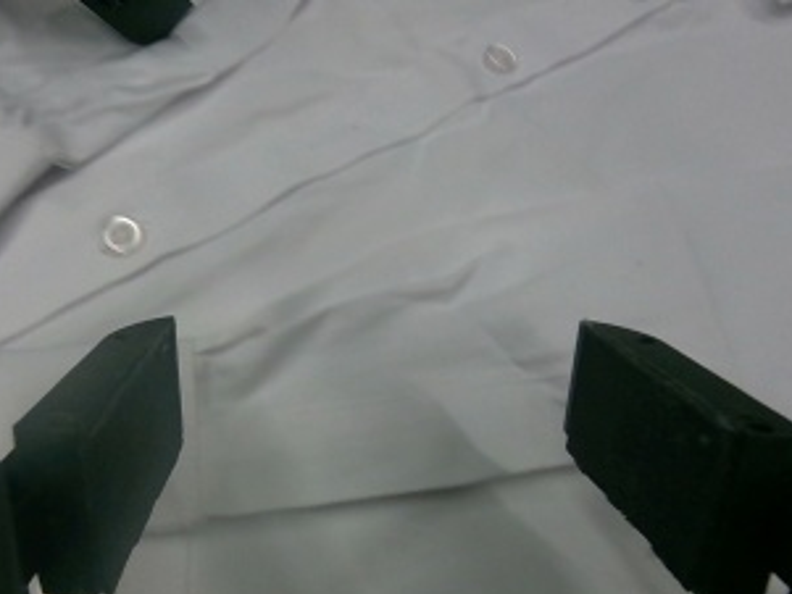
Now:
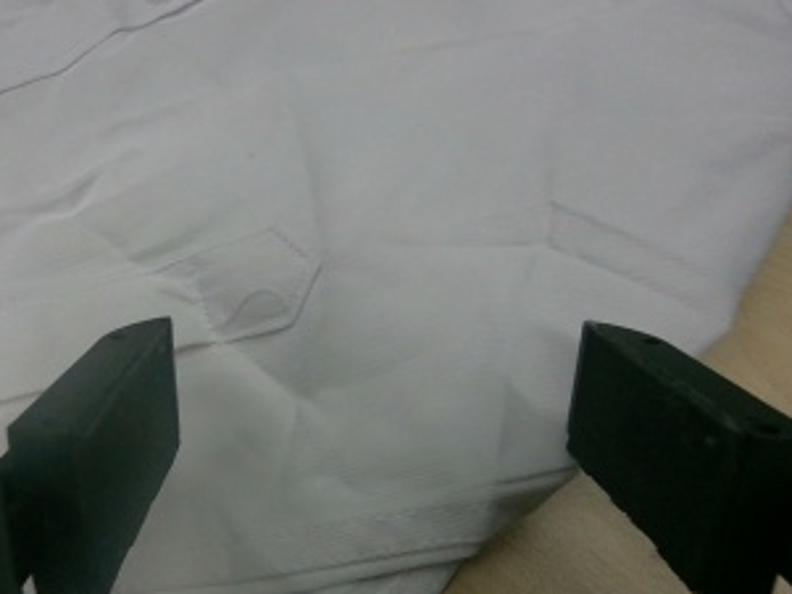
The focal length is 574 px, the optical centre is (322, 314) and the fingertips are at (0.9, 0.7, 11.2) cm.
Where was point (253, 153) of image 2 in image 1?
[634, 263]
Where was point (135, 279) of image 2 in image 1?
[522, 385]
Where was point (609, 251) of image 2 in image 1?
out of view
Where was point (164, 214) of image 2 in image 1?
[546, 318]
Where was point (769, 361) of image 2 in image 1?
out of view
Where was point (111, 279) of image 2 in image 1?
[498, 382]
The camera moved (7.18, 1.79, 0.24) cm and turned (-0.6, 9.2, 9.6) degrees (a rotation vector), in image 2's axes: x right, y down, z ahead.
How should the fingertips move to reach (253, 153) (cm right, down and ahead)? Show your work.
In image 1: (634, 263)
Lens distortion: small
Corrected for the turn = (634, 263) rotated by (0.6, -9.2, -9.6) degrees = (512, 220)
Parallax in x = 512 − 253 = 259 px
Pixels from centre = 512 − 322 = 190 px
Depth = (focal length × move right − pixels from centre × move ahead) / parallax = (574 × 7.18 − 190 × 0.24) / 259 = (4121.32 − 45.6) / 259 = 4075.72 / 259 = 15.7 cm
Right of the camera = (x − centre x) × depth / focal length = (253 − 322) × 15.7 / 574 = -1.9 cm
Down from the camera = (y − centre y) × depth / focal length = (153 − 314) × 15.7 / 574 = -4.4 cm
From the fingertips = (right, down, depth) − fingertips = (-1.9, -4.4, 15.7) − (0.9, 0.7, 11.2) = (-2.8, -5.1, 4.5) cm
Is that point where the fingertips would close? no
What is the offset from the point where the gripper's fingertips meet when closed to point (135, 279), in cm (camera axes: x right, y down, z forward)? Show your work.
In image 1: (522, 385)
Lens distortion: small
Corrected for the turn = (522, 385) rotated by (0.6, -9.2, -9.6) degrees = (432, 351)
Parallax in x = 432 − 135 = 297 px
Pixels from centre = 432 − 322 = 110 px
Depth = (focal length × move right − pixels from centre × move ahead) / parallax = (574 × 7.18 − 110 × 0.24) / 297 = (4121.32 − 26.4) / 297 = 4094.92 / 297 = 13.8 cm
Right of the camera = (x − centre x) × depth / focal length = (135 − 322) × 13.8 / 574 = -4.5 cm
Down from the camera = (y − centre y) × depth / focal length = (279 − 314) × 13.8 / 574 = -0.8 cm
From the fingertips = (right, down, depth) − fingertips = (-4.5, -0.8, 13.8) − (0.9, 0.7, 11.2) = (-5.4, -1.5, 2.6) cm
Is that point where the fingertips would close? no
